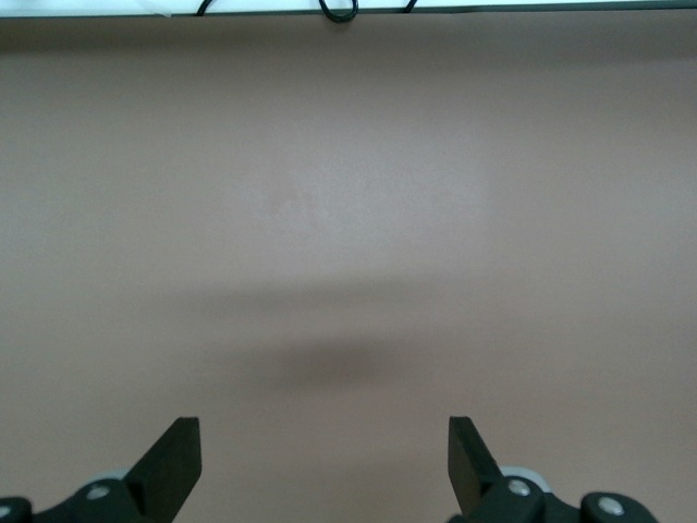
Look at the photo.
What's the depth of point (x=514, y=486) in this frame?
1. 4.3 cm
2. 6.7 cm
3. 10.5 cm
3.
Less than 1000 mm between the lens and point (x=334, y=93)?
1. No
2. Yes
2.
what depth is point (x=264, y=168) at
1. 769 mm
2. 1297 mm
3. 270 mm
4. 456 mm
4.
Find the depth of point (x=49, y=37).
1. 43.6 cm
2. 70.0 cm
1.
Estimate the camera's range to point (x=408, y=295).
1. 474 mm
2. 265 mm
1.
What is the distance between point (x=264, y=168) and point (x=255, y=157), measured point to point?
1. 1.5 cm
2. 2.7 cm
1.
